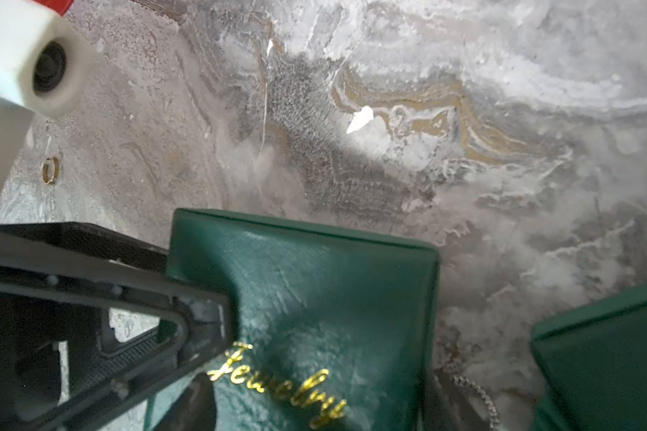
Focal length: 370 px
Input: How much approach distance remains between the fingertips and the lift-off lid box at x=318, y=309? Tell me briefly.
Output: 1.1 cm along the approach axis.
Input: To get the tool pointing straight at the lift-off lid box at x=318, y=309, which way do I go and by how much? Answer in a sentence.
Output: Move 0.2 cm to the left and 1.6 cm up.
